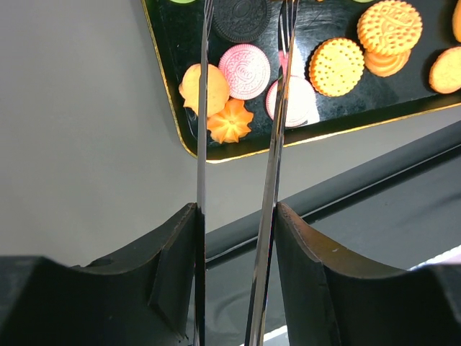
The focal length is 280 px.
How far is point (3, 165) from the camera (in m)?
0.24
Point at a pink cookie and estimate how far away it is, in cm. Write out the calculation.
Pixel: (243, 65)
Edge pixels: (236, 45), (256, 96)
Apparent size = √((256 − 236)² + (96 − 45)²) = 55 px
True size ≈ 4.4 cm
Distance from the camera = focal length × true size ÷ apparent size = 280 × 4.4 ÷ 55 = 22.4 cm
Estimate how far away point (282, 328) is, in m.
0.34
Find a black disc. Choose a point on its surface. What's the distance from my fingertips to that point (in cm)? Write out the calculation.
Where the fingertips would meet: pixel (235, 209), depth ≈ 14.9 cm
Black disc: pixel (240, 21), depth ≈ 22.9 cm
Forward = object depth − fingertip depth = 22.9 − 14.9 = 8.0 cm
Right of the fingertips ≈ 0.5 cm
Down from the fingertips ≈ -14.4 cm
Distance = √(forward² + right² + down²) = √(8.0² + 0.5² + (-14.4)²) = 16.5 cm
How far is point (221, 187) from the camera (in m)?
0.28
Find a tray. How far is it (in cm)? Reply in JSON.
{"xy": [399, 96], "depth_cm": 27.2}
